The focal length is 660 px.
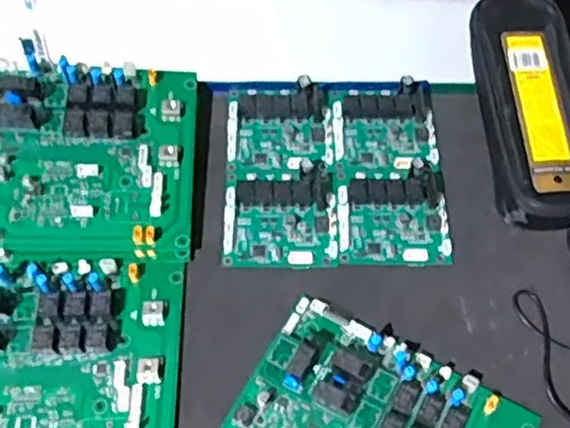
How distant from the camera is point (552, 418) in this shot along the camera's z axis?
47.2 centimetres

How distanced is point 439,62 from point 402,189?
0.396 meters

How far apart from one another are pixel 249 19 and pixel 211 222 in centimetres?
46.7

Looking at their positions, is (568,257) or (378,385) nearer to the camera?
(378,385)

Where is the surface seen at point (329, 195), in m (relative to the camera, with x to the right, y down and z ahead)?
(0.038, -0.016, 0.565)

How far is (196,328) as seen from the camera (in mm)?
517

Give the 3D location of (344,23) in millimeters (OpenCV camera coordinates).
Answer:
(83, -262, 912)

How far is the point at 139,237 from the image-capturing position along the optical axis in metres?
0.527

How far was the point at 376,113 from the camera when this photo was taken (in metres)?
0.602

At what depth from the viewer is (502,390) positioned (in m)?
0.484

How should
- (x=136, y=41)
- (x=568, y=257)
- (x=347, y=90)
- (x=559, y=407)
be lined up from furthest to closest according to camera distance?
(x=136, y=41)
(x=347, y=90)
(x=568, y=257)
(x=559, y=407)

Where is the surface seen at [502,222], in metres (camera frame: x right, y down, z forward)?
(0.187, 0.007, 0.556)

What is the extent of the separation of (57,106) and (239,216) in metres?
0.175

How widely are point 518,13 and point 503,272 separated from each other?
25.1cm

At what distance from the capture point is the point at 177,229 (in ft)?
1.782

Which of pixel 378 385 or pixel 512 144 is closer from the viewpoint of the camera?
pixel 378 385

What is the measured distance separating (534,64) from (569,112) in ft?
0.179

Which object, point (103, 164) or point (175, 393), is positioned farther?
point (103, 164)

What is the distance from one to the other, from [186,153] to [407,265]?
20.9 cm

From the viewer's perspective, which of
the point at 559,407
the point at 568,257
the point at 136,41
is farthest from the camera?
the point at 136,41

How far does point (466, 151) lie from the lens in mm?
595

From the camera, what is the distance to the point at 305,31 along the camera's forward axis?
0.931 metres

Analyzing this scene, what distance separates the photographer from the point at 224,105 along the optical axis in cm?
61.5
